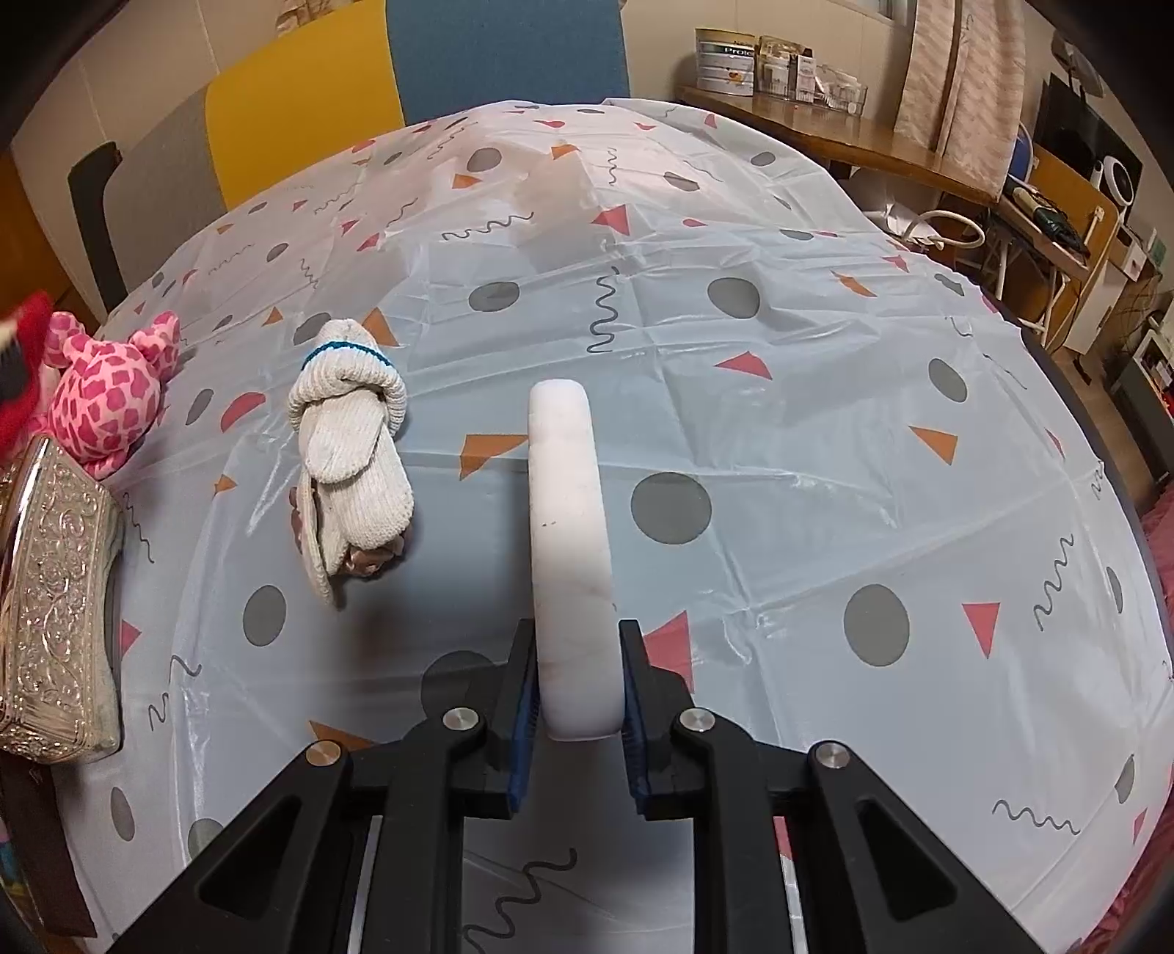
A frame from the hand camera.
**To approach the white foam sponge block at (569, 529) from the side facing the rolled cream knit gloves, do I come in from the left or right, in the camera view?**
left

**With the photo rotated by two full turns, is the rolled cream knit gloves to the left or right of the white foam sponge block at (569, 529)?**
left

